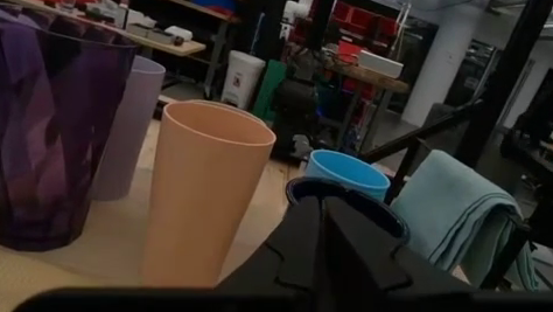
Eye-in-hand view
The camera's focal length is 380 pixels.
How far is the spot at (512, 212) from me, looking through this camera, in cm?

25.9 cm

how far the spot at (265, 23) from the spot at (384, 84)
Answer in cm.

360.5 cm

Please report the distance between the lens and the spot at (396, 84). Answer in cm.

265.3 cm

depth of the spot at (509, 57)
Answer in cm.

67.6 cm

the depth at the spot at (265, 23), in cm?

578.5 cm

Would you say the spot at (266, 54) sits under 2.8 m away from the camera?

no

